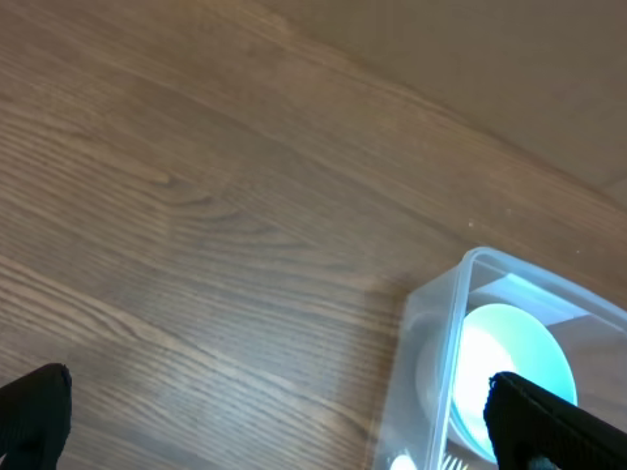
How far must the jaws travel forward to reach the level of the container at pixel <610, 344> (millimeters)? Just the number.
212
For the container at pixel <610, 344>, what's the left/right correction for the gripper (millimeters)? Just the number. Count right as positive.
281
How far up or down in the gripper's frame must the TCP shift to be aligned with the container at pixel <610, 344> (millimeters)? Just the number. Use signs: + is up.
-169
